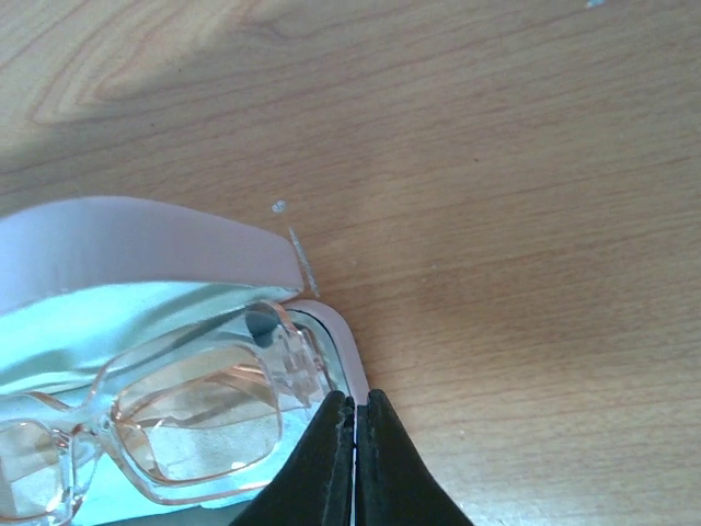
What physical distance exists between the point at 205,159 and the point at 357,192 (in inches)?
2.20

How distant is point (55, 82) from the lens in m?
0.167

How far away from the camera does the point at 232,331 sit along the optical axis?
0.370ft

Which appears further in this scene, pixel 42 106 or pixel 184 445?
pixel 42 106

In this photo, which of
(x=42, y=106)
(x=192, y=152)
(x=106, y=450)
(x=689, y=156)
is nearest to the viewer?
(x=689, y=156)

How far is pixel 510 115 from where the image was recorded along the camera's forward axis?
11.5 cm

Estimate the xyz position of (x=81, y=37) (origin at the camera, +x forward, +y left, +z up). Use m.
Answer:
(0.162, 0.103, 0.085)

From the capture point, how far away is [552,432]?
0.113 meters

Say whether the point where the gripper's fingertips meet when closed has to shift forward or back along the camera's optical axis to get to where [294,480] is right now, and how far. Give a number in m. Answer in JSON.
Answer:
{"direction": "back", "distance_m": 0.038}

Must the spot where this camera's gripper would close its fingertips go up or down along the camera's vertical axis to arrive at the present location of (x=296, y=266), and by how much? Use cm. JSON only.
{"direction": "up", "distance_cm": 3.1}

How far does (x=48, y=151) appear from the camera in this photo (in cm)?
16.8

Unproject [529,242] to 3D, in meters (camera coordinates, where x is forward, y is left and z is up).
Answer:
(0.114, -0.048, 0.005)

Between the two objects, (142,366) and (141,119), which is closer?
(142,366)

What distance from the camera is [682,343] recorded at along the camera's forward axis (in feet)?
0.341

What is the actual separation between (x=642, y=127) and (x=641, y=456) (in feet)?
0.271

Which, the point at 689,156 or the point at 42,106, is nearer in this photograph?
the point at 689,156

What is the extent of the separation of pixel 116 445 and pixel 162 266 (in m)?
0.087

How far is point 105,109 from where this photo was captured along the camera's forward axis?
0.522 feet

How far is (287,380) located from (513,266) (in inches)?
2.76

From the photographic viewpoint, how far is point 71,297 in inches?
2.39

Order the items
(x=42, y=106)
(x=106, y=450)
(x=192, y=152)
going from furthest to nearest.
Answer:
(x=42, y=106)
(x=192, y=152)
(x=106, y=450)

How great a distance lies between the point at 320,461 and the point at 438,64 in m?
0.107

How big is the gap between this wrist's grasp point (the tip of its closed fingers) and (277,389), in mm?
35

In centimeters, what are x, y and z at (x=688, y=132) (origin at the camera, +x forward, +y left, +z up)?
(10.3, -8.2, 3.1)

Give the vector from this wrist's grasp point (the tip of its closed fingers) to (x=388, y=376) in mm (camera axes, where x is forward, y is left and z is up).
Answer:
(32, -10, -2)

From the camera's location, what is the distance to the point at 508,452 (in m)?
0.117

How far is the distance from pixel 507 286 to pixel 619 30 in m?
0.070
